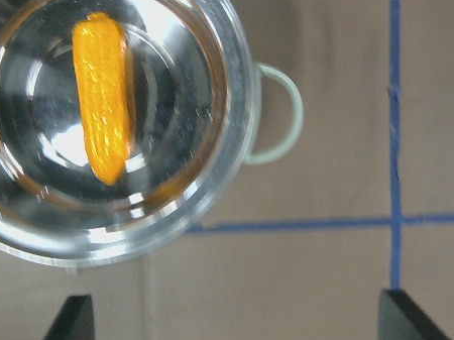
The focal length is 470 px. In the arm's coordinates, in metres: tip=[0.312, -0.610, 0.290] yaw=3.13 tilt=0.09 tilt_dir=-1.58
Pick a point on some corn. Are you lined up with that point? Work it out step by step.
Corn: at (98, 35)
Where the gripper would land: (212, 193)
Error right in the image ≈ -0.088 m
Error up in the image ≈ 0.136 m
Image right, in the arm's axes = (cos(yaw), sin(yaw)) = (cos(3.13), sin(3.13)) = (-1.000, 0.012)
Image up, in the arm's axes = (-sin(yaw), cos(yaw)) = (-0.012, -1.000)
Move = error right × image right + error up × image up = -0.088 × (-1.000, 0.012) + 0.136 × (-0.012, -1.000) = (0.086, -0.137) m
New position = tip + move = (0.312, -0.610) + (0.086, -0.137) = (0.398, -0.747) m
Length of the move = √(0.086² + (-0.137)²) = 0.162 m
Lined up (within 0.02 m)? 0.162 ≥ 0.02, so no
